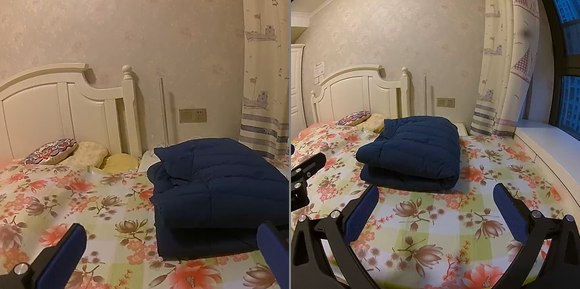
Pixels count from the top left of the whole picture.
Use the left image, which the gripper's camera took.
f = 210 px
ok so the white headboard near (56, 110) and the floral bedspread near (72, 207), which one is further away from the camera in this shot white headboard
Which one's further back, the curtain near (284, 53) or the navy quilted jacket near (224, 194)? curtain
How far is the surface at (208, 113) from where the picture was taken, in centimeters? Digits only. 129.8
Tell me if the surface at (240, 119) is beyond 60 cm from the camera. yep
What is the depth value of the surface at (196, 177), in centimeters? Digits only. 34.3
